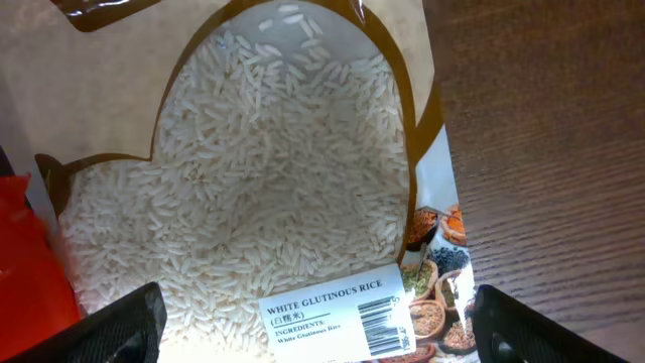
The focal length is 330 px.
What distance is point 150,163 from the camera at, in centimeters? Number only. 10.7
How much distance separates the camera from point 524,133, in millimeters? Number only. 137
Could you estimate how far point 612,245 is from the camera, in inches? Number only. 5.7
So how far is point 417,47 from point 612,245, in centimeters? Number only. 12.9
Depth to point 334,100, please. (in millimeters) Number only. 107
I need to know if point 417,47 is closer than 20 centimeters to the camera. yes
